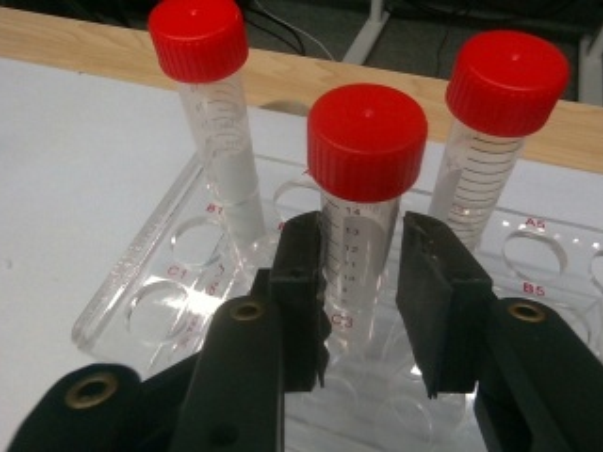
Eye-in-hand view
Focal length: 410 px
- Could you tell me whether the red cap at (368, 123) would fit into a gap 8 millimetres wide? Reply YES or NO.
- NO.
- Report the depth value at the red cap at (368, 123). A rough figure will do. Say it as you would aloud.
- Sixty-seven millimetres.
